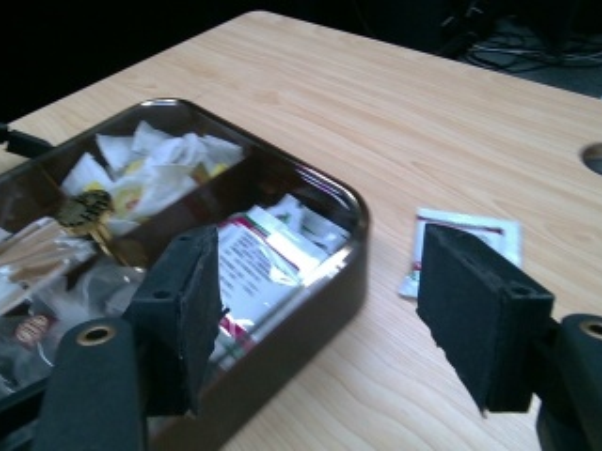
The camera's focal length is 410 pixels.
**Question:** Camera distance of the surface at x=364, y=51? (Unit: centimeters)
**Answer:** about 51.5 centimeters

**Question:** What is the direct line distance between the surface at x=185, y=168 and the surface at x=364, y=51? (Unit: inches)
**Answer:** about 12.7 inches

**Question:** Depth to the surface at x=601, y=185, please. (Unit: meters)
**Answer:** about 0.320 meters

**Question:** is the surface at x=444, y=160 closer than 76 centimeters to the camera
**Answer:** yes

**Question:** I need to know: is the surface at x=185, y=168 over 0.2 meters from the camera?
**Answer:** yes

